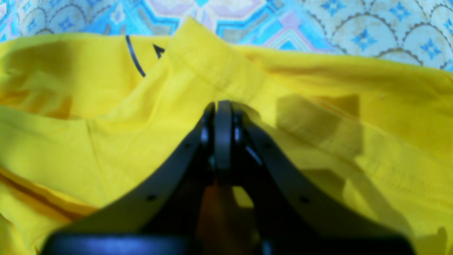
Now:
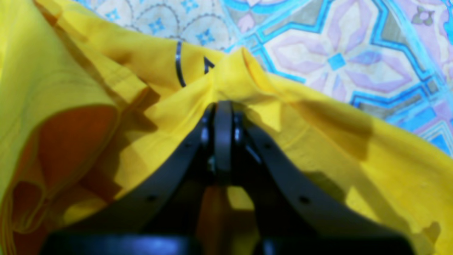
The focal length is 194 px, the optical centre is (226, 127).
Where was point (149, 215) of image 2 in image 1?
on the gripper
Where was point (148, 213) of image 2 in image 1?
on the gripper
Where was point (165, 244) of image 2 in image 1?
on the gripper
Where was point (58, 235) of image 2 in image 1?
on the gripper
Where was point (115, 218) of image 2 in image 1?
on the gripper
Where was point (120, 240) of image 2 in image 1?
on the gripper
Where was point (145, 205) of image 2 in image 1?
on the gripper
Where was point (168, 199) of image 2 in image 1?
on the gripper
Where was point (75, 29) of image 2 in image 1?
out of view
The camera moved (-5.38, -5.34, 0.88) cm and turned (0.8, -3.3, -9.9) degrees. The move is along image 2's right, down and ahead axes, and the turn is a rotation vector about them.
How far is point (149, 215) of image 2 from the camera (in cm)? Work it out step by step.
In image 1: it moves with the camera, so can't triangulate
Estimated depth ~ 5.2 cm
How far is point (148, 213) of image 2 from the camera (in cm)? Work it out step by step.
In image 1: it moves with the camera, so can't triangulate
Estimated depth ~ 5.2 cm
